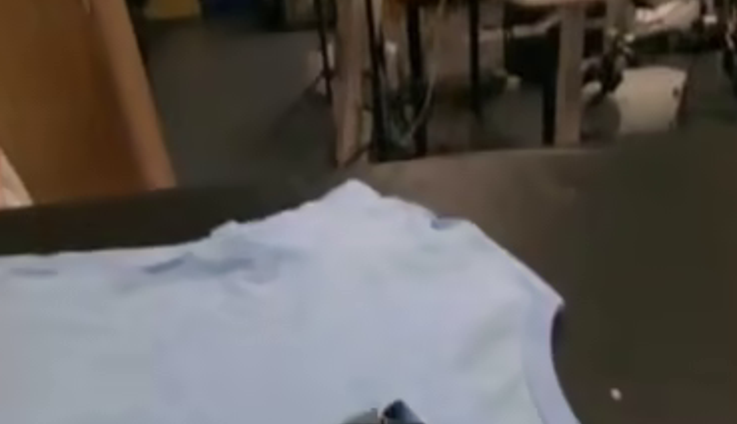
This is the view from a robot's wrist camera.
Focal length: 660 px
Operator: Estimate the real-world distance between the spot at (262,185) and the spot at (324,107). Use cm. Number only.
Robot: 320.3
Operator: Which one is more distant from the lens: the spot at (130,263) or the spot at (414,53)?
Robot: spot at (414,53)
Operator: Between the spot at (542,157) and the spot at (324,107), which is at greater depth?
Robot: spot at (324,107)
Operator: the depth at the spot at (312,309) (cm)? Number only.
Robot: 46.7
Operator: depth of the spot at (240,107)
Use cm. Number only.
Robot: 400.8
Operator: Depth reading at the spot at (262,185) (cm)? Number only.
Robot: 68.5
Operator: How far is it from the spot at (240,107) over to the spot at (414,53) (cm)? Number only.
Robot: 194.5
